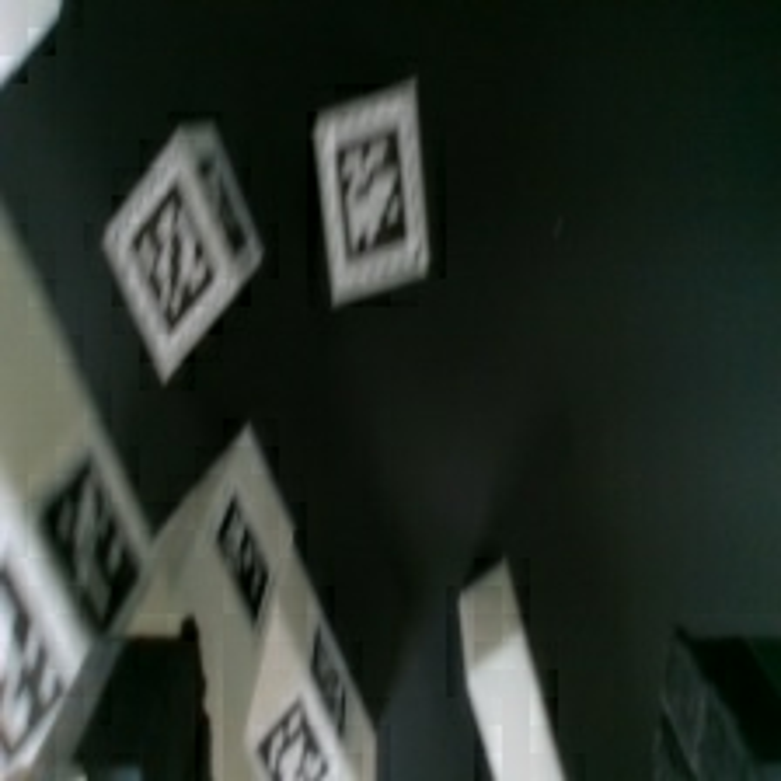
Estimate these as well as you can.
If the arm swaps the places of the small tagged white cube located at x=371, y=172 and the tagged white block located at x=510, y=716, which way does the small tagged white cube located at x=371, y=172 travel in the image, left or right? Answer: Right.
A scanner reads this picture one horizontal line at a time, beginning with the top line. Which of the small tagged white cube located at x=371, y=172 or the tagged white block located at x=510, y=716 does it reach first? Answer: The small tagged white cube.
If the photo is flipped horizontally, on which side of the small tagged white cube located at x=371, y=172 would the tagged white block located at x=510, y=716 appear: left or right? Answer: Left.
